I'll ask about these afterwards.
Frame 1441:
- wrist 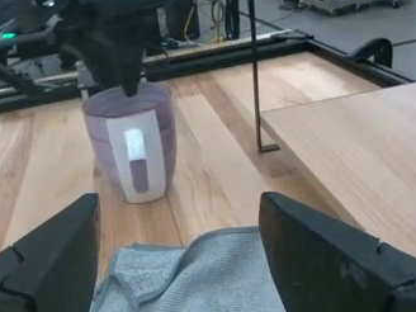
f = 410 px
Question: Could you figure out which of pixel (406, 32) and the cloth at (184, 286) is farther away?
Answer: pixel (406, 32)

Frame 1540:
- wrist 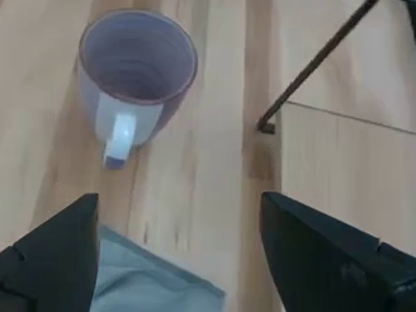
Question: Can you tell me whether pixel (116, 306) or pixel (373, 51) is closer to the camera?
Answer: pixel (116, 306)

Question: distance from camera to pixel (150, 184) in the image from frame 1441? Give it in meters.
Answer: 0.394

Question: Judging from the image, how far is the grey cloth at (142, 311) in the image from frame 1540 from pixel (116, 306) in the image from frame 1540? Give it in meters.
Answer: 0.019

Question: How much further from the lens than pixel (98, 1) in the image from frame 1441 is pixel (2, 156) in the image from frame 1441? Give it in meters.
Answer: 0.202

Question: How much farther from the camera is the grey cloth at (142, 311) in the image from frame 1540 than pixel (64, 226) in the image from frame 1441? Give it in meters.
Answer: 0.210

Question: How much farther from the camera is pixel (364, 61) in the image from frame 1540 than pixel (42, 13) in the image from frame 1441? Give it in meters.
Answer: 0.174

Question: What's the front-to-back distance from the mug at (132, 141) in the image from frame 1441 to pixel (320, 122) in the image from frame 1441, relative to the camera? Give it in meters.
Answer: 0.076

